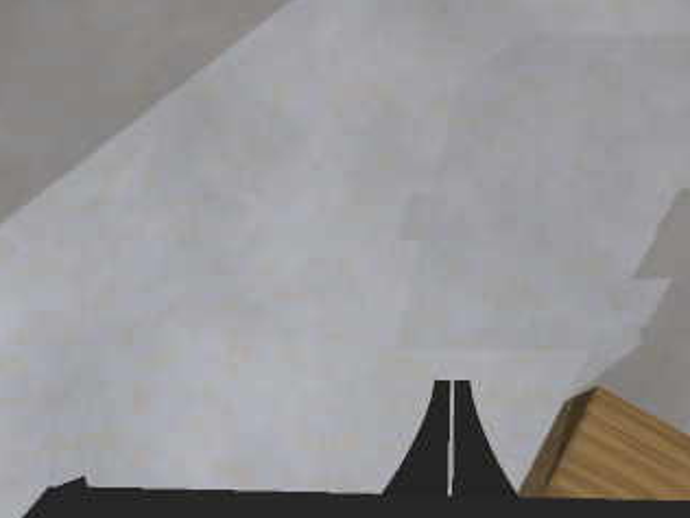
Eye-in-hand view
**Question:** Which has more distance from the camera: point 75,350 or the block at 619,455?
1. point 75,350
2. the block at 619,455
**Answer:** 1

**Question:** In the actual world, point 400,243 is how far from the block at 619,455?
1. 9.8 cm
2. 20.6 cm
**Answer:** 1

**Question:** depth of point 258,119 relative to point 217,473, how much more
1. 1.0 cm
2. 1.9 cm
3. 0.6 cm
4. 3.4 cm
**Answer:** 4

**Question:** Please report the distance between the lens and point 105,357.
1. 21.8 cm
2. 10.9 cm
**Answer:** 1

**Question:** Compute the depth of point 474,62 in camera coordinates.
1. 23.3 cm
2. 37.6 cm
**Answer:** 1

**Question:** what depth is point 400,243 at
1. 14.5 cm
2. 21.6 cm
3. 32.1 cm
**Answer:** 2

**Question:** Can you tell how far point 359,219 is from the camera?
1. 22.1 cm
2. 4.7 cm
3. 10.2 cm
**Answer:** 1

**Question:** For the log: distance between point 474,62 and point 105,357?
1. 15.6 cm
2. 43.7 cm
3. 26.1 cm
**Answer:** 1

